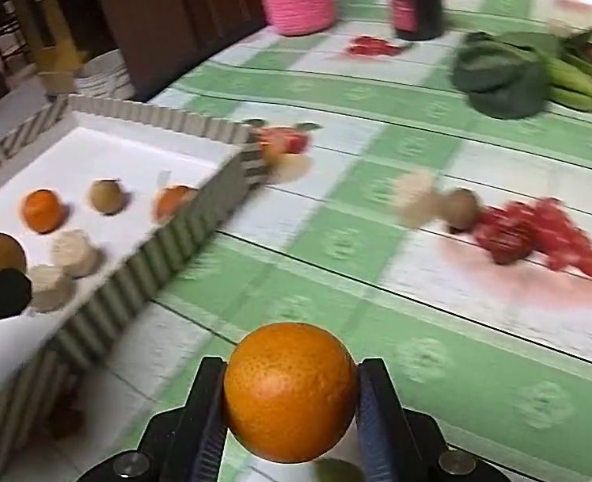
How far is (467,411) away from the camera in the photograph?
18.3cm

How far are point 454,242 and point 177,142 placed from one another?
212mm

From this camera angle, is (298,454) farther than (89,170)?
No

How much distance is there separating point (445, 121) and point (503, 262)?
0.142 metres

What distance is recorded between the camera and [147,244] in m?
0.243

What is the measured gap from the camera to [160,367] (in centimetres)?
22.6

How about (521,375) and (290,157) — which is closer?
(521,375)

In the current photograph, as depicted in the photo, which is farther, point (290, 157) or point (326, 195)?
point (290, 157)

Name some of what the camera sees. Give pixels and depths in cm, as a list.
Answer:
- orange [290, 392]: 10.0 cm
- tray [150, 257]: 24.8 cm

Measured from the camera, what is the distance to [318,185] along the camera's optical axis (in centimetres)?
30.8

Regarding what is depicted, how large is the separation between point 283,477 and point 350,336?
0.074 metres

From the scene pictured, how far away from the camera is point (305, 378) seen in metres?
0.101

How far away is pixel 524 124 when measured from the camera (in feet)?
1.041

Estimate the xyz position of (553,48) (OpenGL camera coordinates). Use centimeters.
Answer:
(21.5, 16.1, -34.4)

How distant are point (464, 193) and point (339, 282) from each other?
0.083 meters

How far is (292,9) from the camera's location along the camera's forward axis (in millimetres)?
493

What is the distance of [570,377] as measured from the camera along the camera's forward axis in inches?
7.14

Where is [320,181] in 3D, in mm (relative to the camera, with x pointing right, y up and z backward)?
(16, 38, -311)
